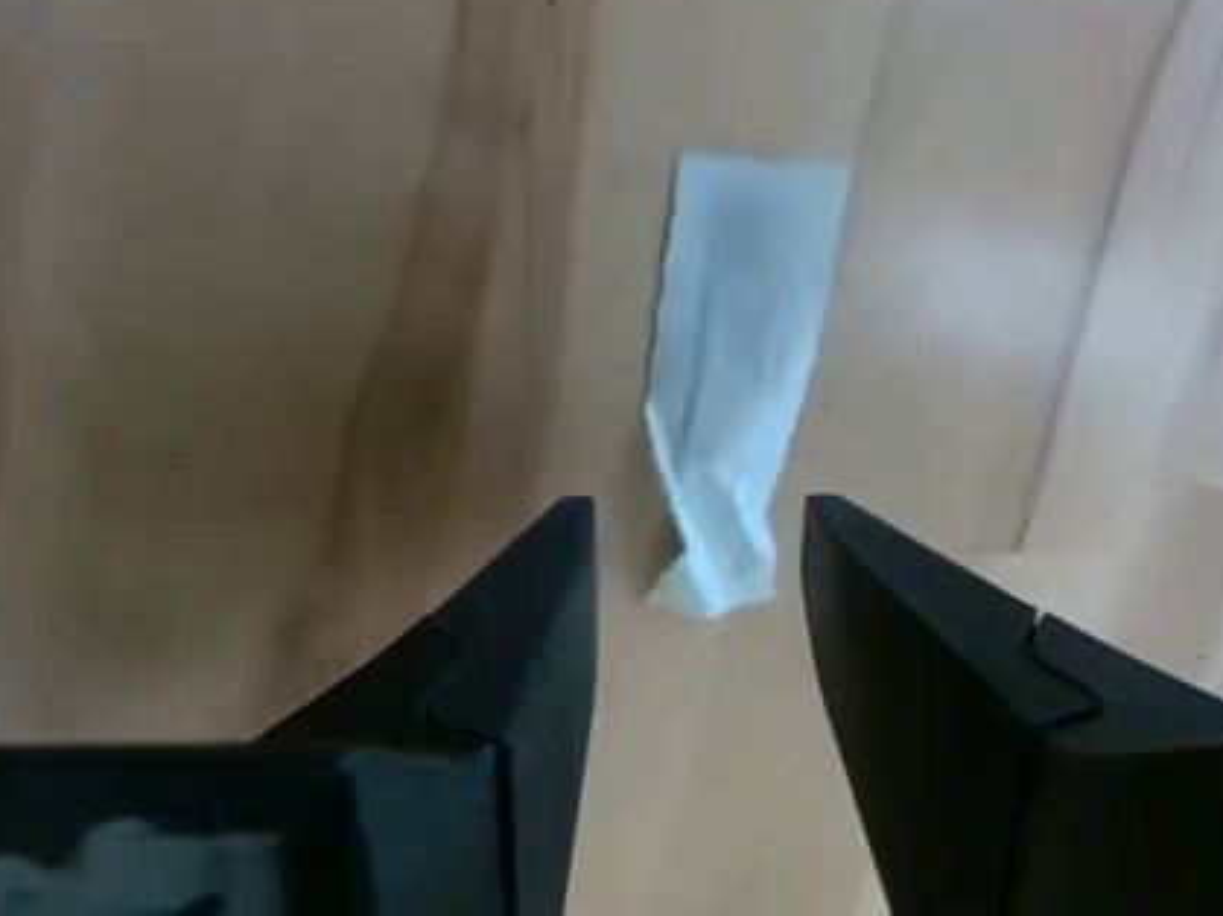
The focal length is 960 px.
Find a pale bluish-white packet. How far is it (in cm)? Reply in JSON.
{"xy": [737, 366], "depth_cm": 12.2}
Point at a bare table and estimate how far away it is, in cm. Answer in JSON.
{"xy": [141, 214], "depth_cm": 8.6}
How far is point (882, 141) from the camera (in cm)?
12.3
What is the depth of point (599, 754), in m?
0.128
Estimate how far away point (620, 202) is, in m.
0.108
